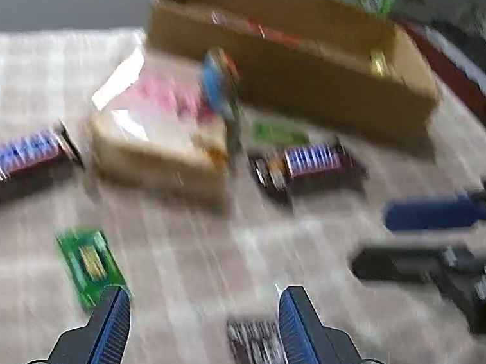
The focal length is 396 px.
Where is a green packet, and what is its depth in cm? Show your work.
Pixel: (92, 265)
Endpoints: (69, 275), (113, 255)
Span in the image = √((113 − 69)² + (275 − 255)²) = 48 px
Actual span ≈ 2.4 cm
Depth = focal length × actual span ÷ span in the image = 396 × 2.4 ÷ 48 = 19.8 cm
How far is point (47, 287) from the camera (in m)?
0.176
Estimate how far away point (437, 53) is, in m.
0.771
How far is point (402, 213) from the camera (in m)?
0.198
